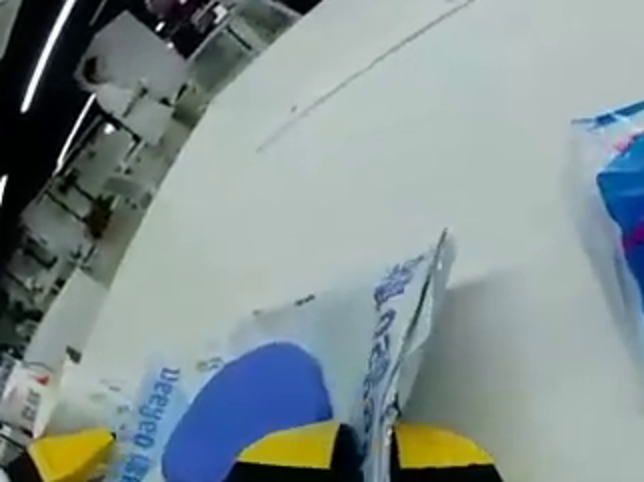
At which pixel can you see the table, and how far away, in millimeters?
(539, 49), 194 millimeters

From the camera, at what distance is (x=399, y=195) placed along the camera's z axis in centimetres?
21.5

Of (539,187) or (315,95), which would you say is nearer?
(539,187)

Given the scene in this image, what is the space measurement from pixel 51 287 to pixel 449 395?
5.948m

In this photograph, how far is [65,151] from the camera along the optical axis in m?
4.646

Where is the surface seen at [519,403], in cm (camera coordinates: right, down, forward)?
(5.8, 4.9, 10.9)

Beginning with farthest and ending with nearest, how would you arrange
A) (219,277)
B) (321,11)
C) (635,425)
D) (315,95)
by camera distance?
(321,11) → (315,95) → (219,277) → (635,425)

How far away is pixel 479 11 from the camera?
0.895 feet

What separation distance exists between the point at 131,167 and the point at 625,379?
3.968m

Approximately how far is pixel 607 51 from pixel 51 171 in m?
5.946

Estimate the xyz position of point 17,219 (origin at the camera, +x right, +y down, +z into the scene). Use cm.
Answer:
(-402.8, -27.5, 448.7)

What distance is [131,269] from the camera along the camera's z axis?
659mm

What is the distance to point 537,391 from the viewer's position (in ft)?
0.351

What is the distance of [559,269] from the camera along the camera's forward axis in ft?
0.405

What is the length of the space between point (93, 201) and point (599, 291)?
18.523ft

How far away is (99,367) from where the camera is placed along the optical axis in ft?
1.655

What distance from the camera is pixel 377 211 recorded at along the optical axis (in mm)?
221

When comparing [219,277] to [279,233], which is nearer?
[279,233]
